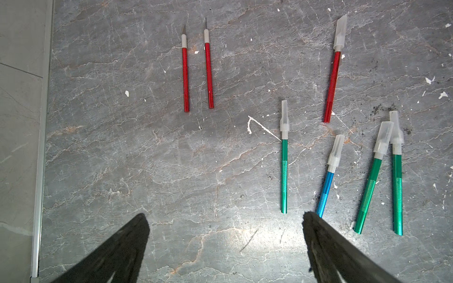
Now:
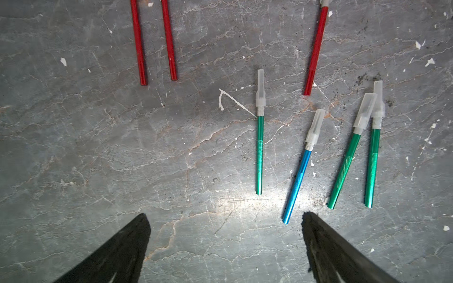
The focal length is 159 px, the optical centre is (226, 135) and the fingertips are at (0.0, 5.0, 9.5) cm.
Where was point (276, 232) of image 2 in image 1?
[302, 255]
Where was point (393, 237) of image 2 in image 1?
[432, 272]
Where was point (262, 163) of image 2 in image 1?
[287, 183]
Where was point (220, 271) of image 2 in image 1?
out of view
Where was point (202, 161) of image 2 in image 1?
[231, 178]
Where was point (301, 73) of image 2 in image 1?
[320, 103]
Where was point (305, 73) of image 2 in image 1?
[324, 104]
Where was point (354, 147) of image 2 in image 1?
[376, 171]
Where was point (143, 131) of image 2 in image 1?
[182, 150]
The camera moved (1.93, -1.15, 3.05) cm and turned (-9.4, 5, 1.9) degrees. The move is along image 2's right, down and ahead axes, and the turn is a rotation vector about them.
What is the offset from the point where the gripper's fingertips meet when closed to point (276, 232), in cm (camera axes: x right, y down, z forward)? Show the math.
Match in image 1: (302, 255)
Lens distortion: small
Corrected for the turn = (302, 255) rotated by (9.4, -5, -1.9) degrees = (282, 213)
Shift in y = 213 - 232 = -19 px
Pixels from centre = 213 - 135 = 78 px
Depth = (focal length × move down - pixels from centre × move ahead) / shift = (159 × (-1.15) - 78 × 3.05) / (-19) = (-182.85 - 237.9) / (-19) = -420.75 / (-19) = 22.1 cm
Right of the camera ≈ 7.1 cm
Down from the camera ≈ 12.6 cm
Offset = (right, down, depth) - fingertips = (7.1, 12.6, 22.1) - (0.0, 5.0, 9.5) = (7.1, 7.6, 12.6) cm
If I closed now, would that point be between the fingertips? no
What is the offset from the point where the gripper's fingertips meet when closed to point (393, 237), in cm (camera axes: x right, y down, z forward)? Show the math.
Match in image 1: (432, 272)
Lens distortion: small, but non-square pixels can throw off triangulation
Depth by eye ≈ 21.1 cm
Right of the camera ≈ 22.3 cm
Down from the camera ≈ 12.8 cm
Offset = (right, down, depth) - fingertips = (22.3, 12.8, 21.1) - (0.0, 5.0, 9.5) = (22.3, 7.8, 11.6) cm
If I closed now, would that point be between the fingertips? no
